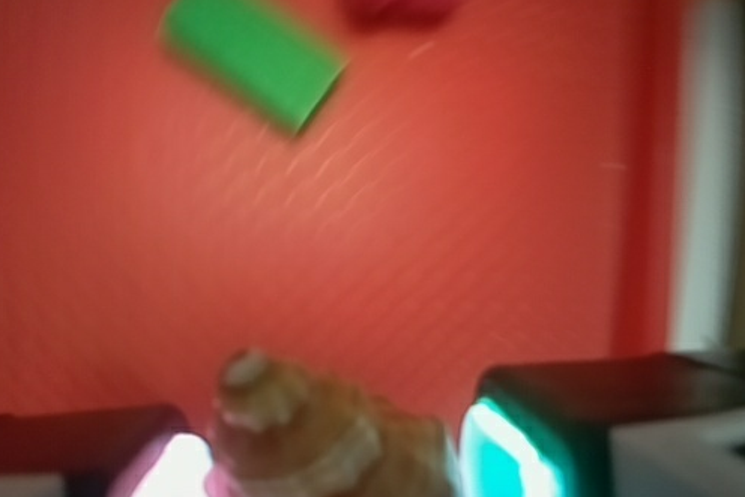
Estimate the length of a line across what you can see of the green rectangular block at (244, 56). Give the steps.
True span ≈ 3.2 cm
Edges: (224, 84), (280, 8)
Apparent span = √((280 - 224)² + (84 - 8)²) = 94 px
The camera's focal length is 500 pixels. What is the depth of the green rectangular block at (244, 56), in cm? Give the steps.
Depth = focal length × true span / apparent span = 500 × 3.2 / 94 = 17.0 cm
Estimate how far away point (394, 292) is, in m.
0.194
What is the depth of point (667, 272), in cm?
19.3
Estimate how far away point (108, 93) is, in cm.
17.9
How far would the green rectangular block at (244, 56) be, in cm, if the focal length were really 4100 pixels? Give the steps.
Depth = focal length × true span / apparent span = 4100 × 3.2 / 94 = 139.6 cm
